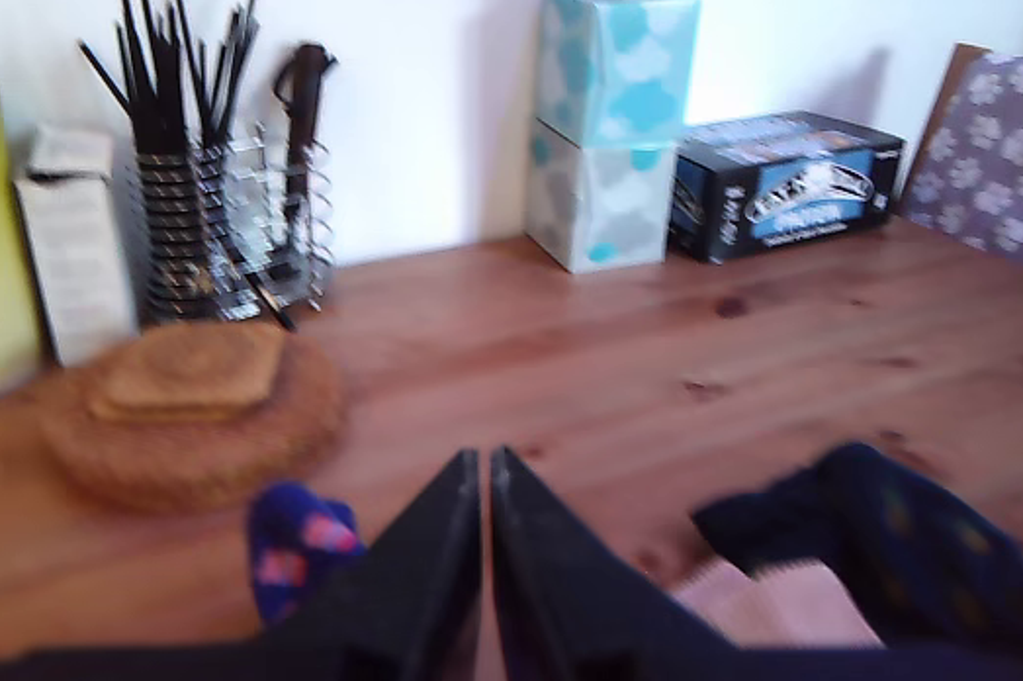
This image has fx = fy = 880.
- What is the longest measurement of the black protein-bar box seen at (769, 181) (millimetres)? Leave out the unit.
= 236
